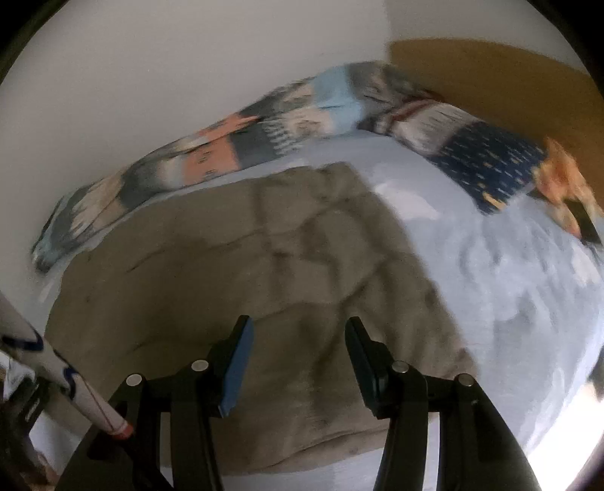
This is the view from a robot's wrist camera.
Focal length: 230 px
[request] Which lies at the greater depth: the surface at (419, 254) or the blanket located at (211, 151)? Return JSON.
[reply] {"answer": "blanket located at (211, 151)"}
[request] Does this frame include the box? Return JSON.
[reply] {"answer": false}
